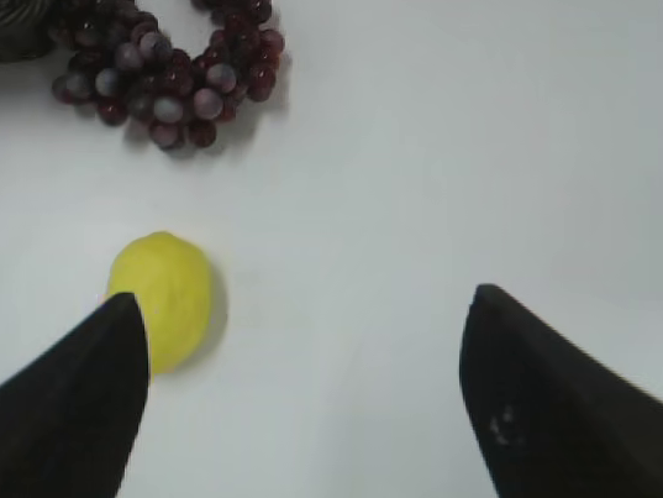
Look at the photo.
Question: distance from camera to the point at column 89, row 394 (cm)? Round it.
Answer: 9 cm

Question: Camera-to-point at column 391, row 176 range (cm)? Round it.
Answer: 42 cm

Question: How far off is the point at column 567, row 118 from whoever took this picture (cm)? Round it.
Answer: 44 cm

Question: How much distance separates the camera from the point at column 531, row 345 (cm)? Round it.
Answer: 10 cm

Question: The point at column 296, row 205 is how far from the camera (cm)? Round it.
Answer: 41 cm

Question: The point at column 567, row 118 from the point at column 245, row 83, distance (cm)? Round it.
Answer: 24 cm

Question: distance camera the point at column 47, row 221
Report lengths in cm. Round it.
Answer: 38 cm

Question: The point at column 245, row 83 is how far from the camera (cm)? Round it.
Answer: 37 cm

